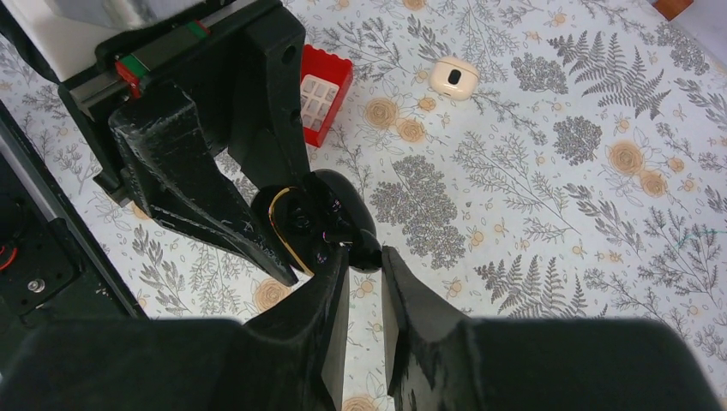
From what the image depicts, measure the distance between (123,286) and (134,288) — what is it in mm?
12

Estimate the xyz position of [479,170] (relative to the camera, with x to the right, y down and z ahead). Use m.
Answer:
(0.128, -0.044, 0.420)

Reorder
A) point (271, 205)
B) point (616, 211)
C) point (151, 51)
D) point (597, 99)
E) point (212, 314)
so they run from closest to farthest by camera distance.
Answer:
point (151, 51) < point (271, 205) < point (212, 314) < point (616, 211) < point (597, 99)

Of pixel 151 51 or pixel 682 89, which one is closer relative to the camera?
pixel 151 51

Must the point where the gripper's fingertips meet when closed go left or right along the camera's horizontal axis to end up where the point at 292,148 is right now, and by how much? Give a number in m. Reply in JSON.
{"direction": "left", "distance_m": 0.033}

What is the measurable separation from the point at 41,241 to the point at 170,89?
16.04 inches

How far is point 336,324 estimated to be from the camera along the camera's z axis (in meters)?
0.085

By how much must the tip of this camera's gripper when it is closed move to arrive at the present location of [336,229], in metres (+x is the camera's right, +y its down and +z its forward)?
(-0.013, -0.009, 0.023)

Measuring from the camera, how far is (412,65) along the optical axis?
0.446m

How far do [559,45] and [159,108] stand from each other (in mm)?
491

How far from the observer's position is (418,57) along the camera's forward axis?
0.448 m

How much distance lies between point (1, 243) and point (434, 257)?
446mm

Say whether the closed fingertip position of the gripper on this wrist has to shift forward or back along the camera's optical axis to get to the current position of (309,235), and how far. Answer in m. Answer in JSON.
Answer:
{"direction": "forward", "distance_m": 0.022}

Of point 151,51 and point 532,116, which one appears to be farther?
point 532,116

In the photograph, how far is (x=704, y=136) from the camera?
432mm

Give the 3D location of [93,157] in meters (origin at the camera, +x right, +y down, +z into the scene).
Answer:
(-0.311, -0.059, 0.416)

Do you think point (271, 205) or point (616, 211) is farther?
point (616, 211)

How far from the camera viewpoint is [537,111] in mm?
436

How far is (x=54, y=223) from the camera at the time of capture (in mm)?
399

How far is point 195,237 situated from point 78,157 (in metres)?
0.345

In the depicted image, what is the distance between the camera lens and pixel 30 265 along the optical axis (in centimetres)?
38.3

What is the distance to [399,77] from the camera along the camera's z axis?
442 mm

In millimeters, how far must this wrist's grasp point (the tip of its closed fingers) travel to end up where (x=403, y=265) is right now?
35

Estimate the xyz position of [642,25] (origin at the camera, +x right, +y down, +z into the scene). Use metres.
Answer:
(0.348, -0.233, 0.463)

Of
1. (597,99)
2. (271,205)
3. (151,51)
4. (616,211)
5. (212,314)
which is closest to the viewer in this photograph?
(151,51)

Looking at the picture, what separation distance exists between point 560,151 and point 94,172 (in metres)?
0.530

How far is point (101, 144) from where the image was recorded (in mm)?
130
